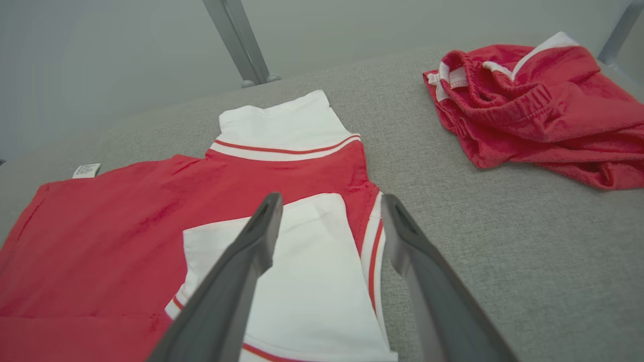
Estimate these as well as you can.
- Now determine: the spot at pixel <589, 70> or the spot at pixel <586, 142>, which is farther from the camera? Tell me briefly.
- That would be the spot at pixel <589, 70>.
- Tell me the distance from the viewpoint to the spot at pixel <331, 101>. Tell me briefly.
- The spot at pixel <331, 101> sits about 30.5 cm away.
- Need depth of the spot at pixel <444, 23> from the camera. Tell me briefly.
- 58.3 cm.
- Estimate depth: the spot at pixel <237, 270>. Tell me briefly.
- Approximately 7.2 cm.
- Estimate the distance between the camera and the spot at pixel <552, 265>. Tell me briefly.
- About 15.4 cm from the camera.
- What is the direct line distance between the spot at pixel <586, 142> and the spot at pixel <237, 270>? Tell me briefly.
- Just about 24.6 cm.
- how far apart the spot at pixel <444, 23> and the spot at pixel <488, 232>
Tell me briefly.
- Best guess: 60.4 cm.
